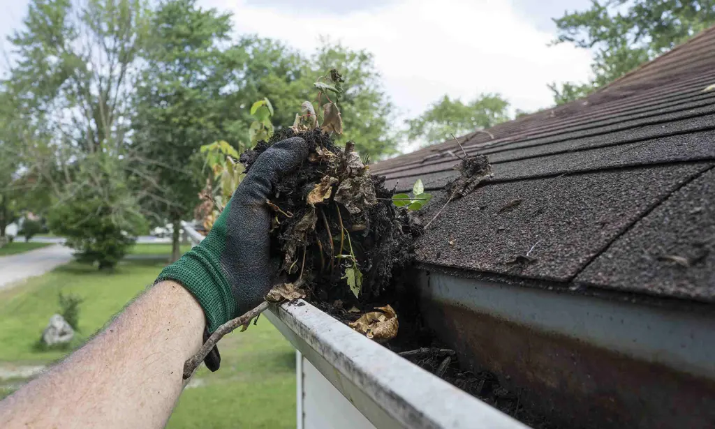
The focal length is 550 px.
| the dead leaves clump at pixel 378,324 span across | 3 centimeters |
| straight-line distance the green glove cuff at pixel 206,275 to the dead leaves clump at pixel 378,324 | 14 centimeters |
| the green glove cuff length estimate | 11 centimeters |
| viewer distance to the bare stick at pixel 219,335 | 40 centimeters |
